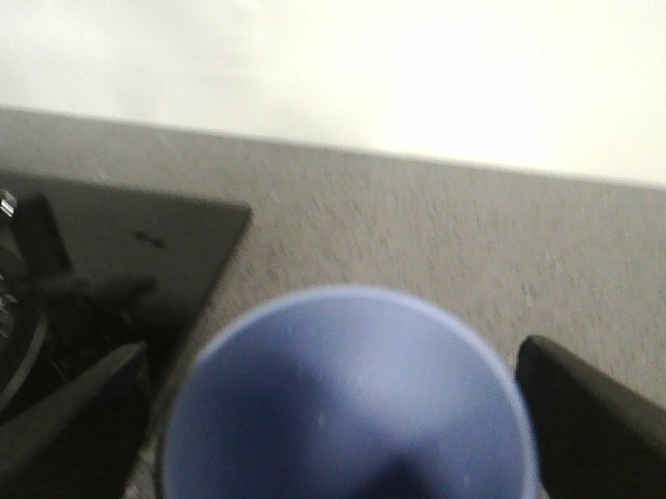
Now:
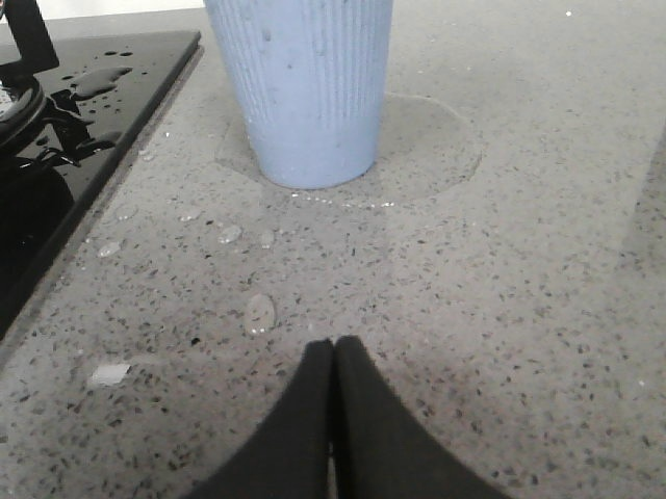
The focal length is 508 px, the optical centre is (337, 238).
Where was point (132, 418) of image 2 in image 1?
out of view
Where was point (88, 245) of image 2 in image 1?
out of view
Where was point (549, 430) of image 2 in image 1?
out of view
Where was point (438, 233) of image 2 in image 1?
out of view
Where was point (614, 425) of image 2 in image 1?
out of view
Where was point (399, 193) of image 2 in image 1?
out of view
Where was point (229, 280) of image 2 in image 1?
out of view
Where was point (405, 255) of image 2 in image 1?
out of view
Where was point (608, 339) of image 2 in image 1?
out of view
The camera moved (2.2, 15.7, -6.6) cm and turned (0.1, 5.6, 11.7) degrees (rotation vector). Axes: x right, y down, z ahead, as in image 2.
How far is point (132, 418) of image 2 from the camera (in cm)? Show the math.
Same point in image 1: out of view, so can't triangulate
Depth by eye: about 14.2 cm
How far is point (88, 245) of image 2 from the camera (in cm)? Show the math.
Same point in image 1: out of view, so can't triangulate
Depth by eye: about 20.6 cm
